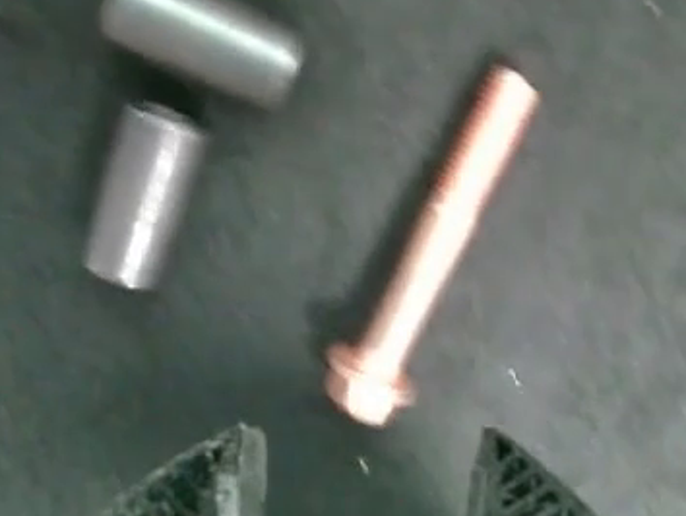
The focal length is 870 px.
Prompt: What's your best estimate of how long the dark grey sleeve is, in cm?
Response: 3.6 centimeters

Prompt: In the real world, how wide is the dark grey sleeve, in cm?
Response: 1.7 centimeters

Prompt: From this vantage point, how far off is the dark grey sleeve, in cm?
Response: 17.3 centimeters

